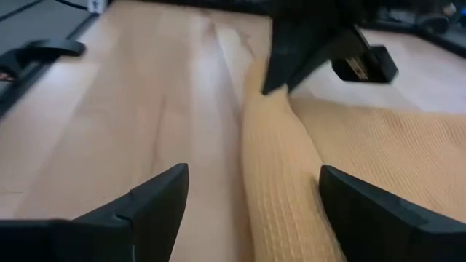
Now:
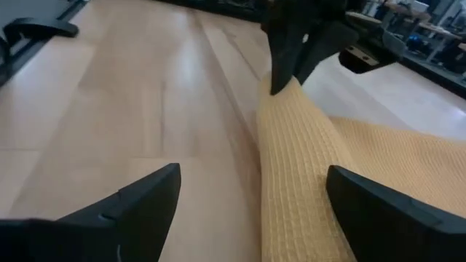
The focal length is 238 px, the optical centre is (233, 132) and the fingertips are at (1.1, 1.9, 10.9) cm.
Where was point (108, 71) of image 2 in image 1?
[109, 91]
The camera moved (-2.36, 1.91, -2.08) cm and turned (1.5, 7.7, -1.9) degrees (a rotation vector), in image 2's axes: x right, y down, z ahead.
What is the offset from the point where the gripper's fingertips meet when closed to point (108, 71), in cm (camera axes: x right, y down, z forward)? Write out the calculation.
Match in image 1: (109, 91)
Lens distortion: small
Corrected for the turn = (109, 91) rotated by (-1.5, -7.7, 1.9) degrees = (67, 89)
Disparity in x = 67 - 108 = -41 px
Pixels from centre = 67 - 233 = -166 px
Depth = (focal length * move right - pixels from centre * move ahead) / disparity = (238 * (-2.36) - (-166) * (-2.08)) / (-41) = (-561.68 - 345.28) / (-41) = -906.96 / (-41) = 22.1 cm
Right of the camera = (x - centre x) * depth / focal length = (108 - 233) * 22.1 / 238 = -11.6 cm
Down from the camera = (y - centre y) * depth / focal length = (71 - 132) * 22.1 / 238 = -5.7 cm
Offset = (right, down, depth) - fingertips = (-11.6, -5.7, 22.1) - (1.1, 1.9, 10.9) = (-12.7, -7.6, 11.2) cm
Between the fingers? no
